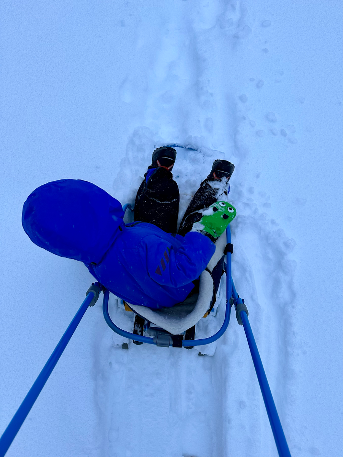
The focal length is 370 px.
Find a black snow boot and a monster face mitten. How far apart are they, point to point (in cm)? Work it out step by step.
Black snow boot: at (221, 169), depth ~ 133.8 cm
Monster face mitten: at (215, 219), depth ~ 123.7 cm
Offset in the image plane ~ 18.6 cm
Depth offset = 133.8 - 123.7 = 10.1 cm
Distance = sqrt(offset in the image plane**2 + depth offset**2) = sqrt(18.6**2 + 10.1**2) = 21.2 cm
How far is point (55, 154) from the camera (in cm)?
152.2
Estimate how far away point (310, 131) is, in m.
1.488
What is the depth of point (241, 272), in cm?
132.7
